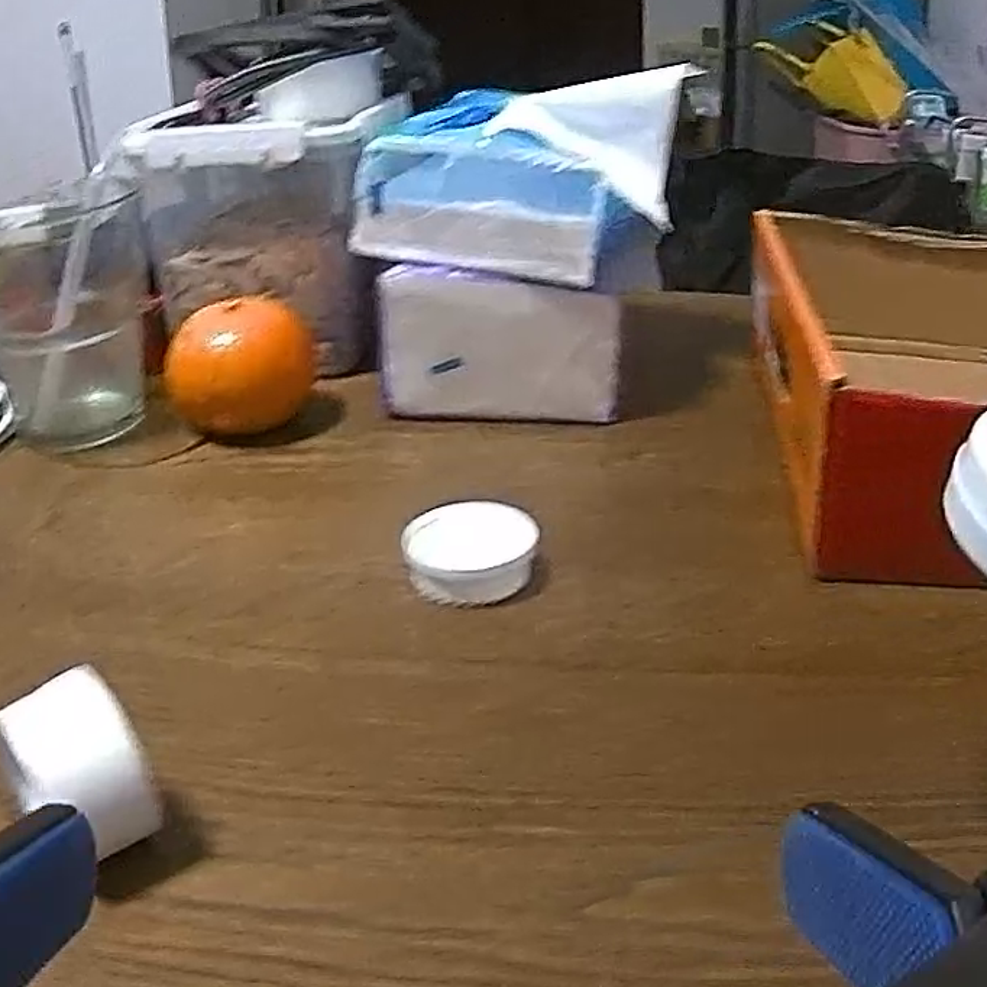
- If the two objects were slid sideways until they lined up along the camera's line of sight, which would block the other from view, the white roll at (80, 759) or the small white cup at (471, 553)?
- The white roll.
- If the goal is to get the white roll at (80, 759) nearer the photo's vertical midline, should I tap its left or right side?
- Left.
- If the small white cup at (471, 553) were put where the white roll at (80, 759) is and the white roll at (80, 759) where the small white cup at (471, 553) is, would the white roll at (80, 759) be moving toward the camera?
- No.
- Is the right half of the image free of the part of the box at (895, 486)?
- No.
